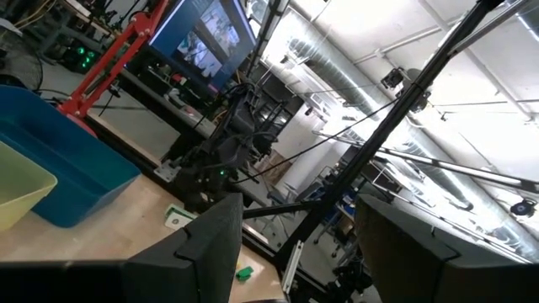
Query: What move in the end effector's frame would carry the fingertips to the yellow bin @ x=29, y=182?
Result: Left: 31.2 cm / down: 9.1 cm / forward: 20.5 cm
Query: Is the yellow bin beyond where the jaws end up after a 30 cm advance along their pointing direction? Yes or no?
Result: No
